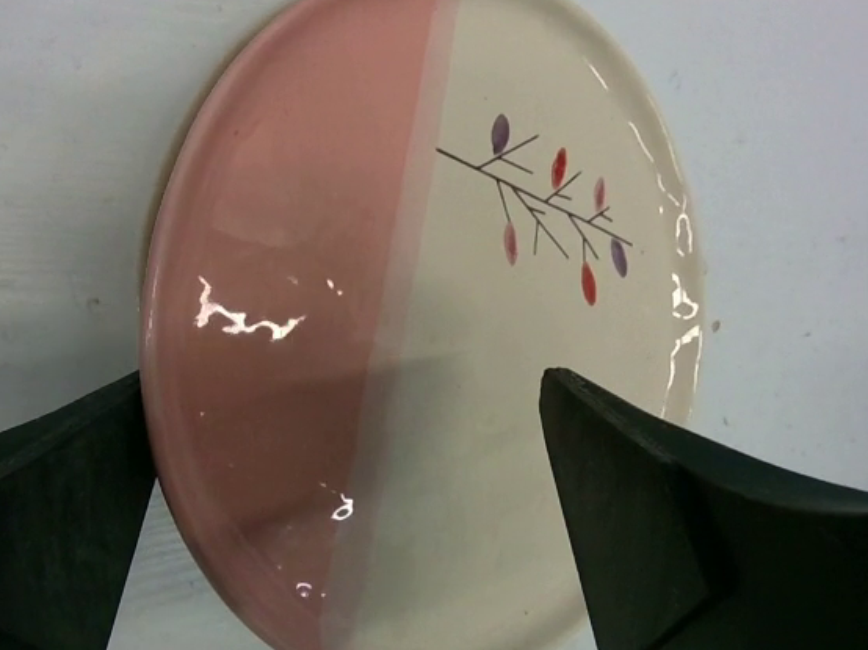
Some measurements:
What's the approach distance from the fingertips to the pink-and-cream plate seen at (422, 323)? Around 0.027 metres forward.
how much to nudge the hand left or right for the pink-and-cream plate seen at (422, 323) My estimate is 0.018 metres right.
